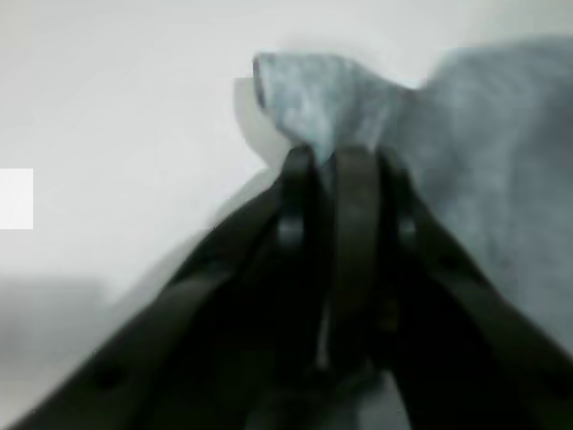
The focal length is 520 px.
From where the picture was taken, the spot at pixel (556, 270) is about 0.13 m away.
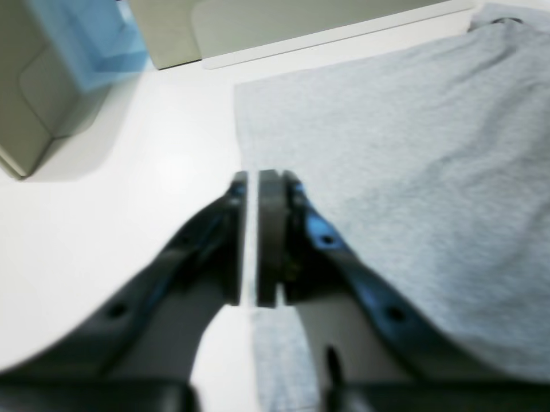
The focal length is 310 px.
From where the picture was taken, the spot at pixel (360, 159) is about 0.38 m away.
